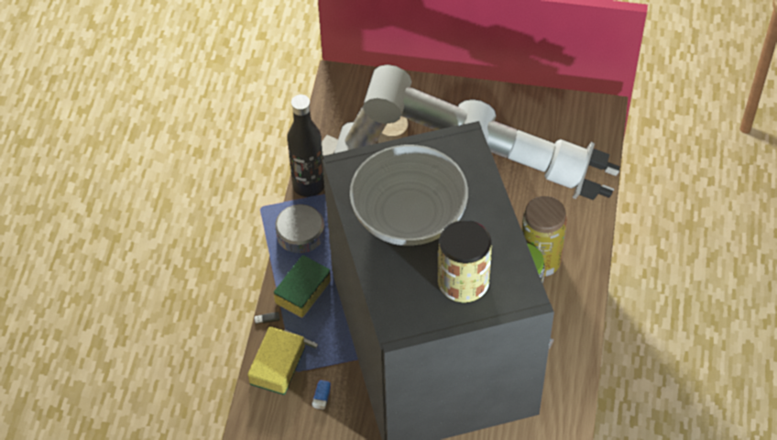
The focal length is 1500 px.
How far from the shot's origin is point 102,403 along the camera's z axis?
3.29 m

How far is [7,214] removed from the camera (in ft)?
11.76

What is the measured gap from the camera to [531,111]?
278.6cm

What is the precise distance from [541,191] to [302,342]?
0.53 meters

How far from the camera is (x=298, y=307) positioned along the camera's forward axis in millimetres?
2514

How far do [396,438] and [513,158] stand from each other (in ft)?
1.66

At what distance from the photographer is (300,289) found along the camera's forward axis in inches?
99.46

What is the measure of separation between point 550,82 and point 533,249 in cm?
51.8

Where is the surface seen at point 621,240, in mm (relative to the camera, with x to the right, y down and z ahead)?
(546, 48, 3516)

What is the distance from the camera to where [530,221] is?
8.096 ft

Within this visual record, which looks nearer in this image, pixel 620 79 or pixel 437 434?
pixel 437 434

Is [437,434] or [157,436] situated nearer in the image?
[437,434]

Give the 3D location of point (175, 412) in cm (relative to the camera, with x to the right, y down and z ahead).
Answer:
(-46.5, 41.9, 327.6)

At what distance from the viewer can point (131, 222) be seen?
140.47 inches

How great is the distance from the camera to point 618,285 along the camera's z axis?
3445mm

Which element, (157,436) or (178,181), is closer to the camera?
(157,436)

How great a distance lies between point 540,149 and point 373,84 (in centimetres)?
29.7
